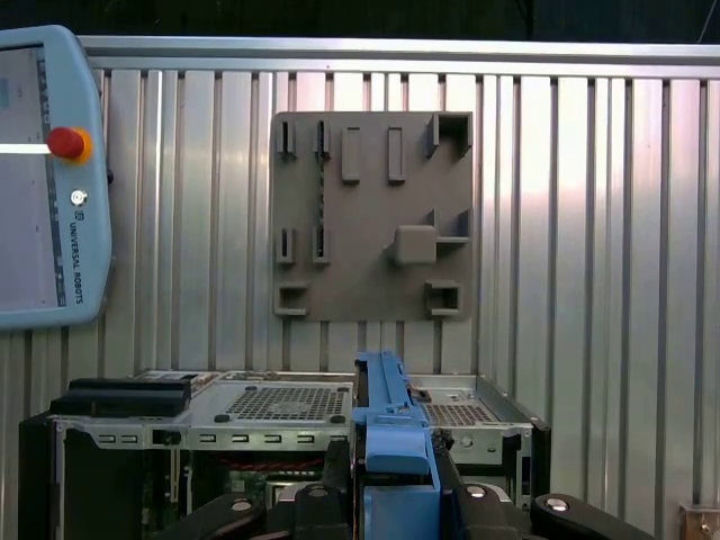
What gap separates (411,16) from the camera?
1287 millimetres

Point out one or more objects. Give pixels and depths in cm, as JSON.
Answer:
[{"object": "slatted table", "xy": [585, 225], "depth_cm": 46.8}, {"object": "teach pendant", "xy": [45, 181], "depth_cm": 43.2}]

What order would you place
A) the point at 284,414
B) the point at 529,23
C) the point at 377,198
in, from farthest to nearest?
the point at 529,23
the point at 377,198
the point at 284,414

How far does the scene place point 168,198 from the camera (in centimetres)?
46.7

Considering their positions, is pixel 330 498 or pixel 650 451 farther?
pixel 650 451

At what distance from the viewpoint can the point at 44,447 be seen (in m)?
0.299

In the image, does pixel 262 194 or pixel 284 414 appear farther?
pixel 262 194

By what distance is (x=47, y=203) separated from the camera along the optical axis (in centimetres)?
43.2

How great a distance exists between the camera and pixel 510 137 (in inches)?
18.46

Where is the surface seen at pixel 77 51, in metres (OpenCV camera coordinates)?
(-0.275, -0.218, 0.428)

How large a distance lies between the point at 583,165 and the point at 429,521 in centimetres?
45.1

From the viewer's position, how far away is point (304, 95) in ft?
1.533

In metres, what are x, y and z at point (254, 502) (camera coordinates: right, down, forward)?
(-0.024, 0.053, 0.102)

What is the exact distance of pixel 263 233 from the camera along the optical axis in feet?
1.533

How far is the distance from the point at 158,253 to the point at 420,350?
0.294 m

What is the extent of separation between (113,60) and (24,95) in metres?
0.092

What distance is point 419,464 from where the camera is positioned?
0.125 metres

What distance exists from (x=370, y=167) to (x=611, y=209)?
25.9 centimetres
